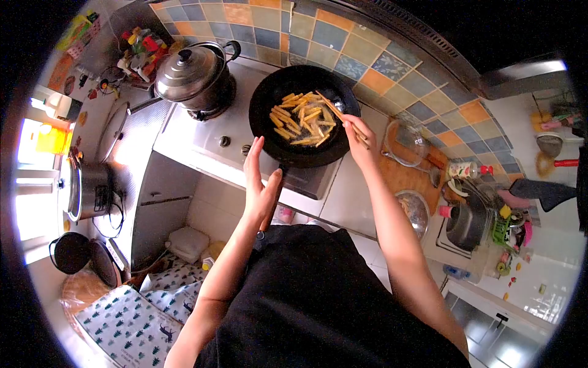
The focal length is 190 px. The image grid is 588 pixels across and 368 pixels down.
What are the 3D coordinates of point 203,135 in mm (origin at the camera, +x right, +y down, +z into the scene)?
(-380, -205, 626)

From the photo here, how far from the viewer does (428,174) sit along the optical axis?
69.1 cm

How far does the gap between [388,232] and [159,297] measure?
3.120 feet

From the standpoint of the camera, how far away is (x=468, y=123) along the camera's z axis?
1.432 feet

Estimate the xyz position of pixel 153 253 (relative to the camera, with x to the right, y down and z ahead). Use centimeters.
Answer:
(-79.3, 33.9, 71.9)

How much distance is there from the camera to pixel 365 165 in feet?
1.32

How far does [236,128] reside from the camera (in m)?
0.63

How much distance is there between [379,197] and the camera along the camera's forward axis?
388 millimetres

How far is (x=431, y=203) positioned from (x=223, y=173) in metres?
0.92

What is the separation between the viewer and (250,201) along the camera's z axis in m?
0.36

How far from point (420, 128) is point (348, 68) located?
403 mm

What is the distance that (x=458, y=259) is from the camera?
5.681 ft

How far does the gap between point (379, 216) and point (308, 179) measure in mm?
349

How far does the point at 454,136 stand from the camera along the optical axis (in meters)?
0.57

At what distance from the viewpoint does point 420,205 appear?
2.092 feet

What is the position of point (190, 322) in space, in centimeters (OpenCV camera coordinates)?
(-18.5, 22.0, 20.9)
